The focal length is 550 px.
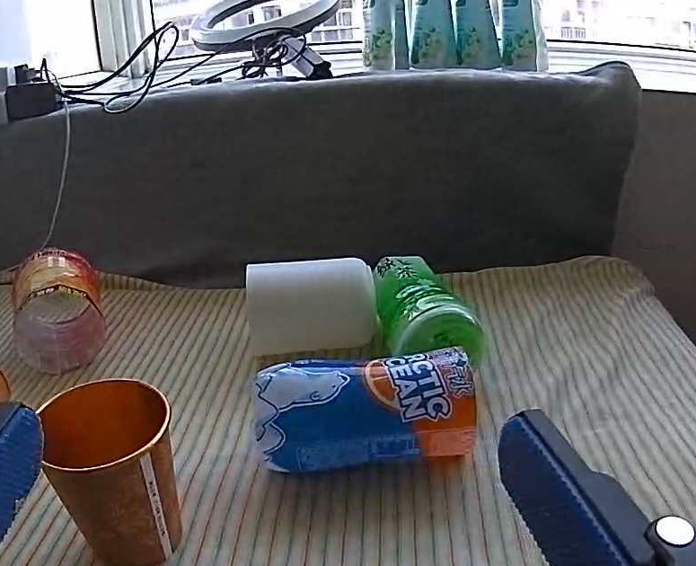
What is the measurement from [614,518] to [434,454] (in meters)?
0.24

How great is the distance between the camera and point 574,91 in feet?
1.68

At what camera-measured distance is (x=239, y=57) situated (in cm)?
75.3

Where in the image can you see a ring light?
[268, 14]

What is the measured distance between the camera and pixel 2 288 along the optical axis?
56.1cm

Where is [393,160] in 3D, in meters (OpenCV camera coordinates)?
(0.048, -0.123, 0.549)

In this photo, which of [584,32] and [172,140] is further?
[584,32]

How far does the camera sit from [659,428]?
0.32 m

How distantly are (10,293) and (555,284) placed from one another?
22.93 inches

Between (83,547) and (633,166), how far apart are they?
23.61 inches

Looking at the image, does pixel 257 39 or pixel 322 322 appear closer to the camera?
pixel 322 322

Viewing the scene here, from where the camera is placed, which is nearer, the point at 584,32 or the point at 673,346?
the point at 673,346

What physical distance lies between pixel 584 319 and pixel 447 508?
23.2 cm

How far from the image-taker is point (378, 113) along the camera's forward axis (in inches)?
20.99

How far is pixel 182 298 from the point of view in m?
0.53

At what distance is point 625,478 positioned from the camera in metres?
0.28

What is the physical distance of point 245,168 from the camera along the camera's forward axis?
0.55m

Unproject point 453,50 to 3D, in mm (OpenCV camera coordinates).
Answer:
(148, -302, 679)
